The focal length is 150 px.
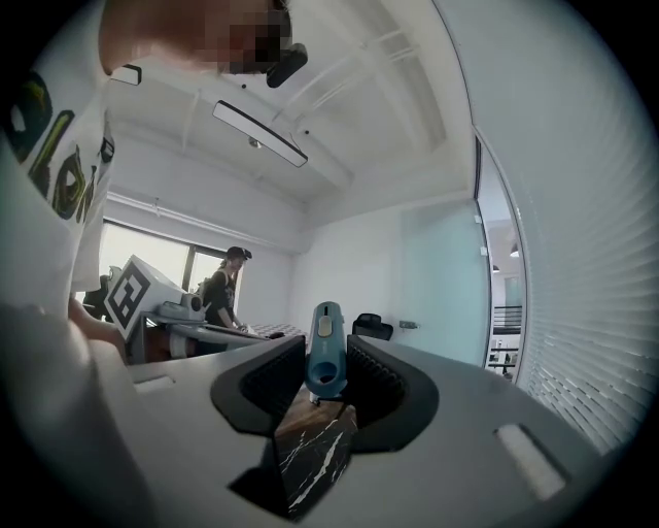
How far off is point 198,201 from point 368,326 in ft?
10.534

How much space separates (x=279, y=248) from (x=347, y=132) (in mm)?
2328

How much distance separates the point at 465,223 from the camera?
1381 millimetres

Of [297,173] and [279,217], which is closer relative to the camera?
[297,173]

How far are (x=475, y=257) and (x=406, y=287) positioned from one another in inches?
32.78

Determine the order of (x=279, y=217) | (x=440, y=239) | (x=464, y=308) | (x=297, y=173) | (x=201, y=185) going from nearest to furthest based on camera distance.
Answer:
(x=464, y=308)
(x=440, y=239)
(x=201, y=185)
(x=297, y=173)
(x=279, y=217)

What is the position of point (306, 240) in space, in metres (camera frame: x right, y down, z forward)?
(-0.515, -0.432, 3.281)

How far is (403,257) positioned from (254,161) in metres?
2.932

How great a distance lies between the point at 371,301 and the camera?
2007 millimetres

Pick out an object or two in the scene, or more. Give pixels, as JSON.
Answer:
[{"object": "knife", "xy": [326, 349]}]

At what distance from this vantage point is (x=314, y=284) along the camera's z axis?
9.302 ft

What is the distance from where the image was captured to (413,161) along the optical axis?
6.655 feet

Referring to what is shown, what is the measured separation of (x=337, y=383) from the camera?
0.088 metres

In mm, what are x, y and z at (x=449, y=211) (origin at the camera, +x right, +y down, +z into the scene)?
(1393, -575, 1522)

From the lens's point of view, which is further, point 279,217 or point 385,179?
point 279,217

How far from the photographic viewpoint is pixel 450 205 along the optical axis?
1.523m

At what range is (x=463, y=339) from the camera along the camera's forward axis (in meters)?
1.185

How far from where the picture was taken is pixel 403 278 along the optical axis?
1.776 m
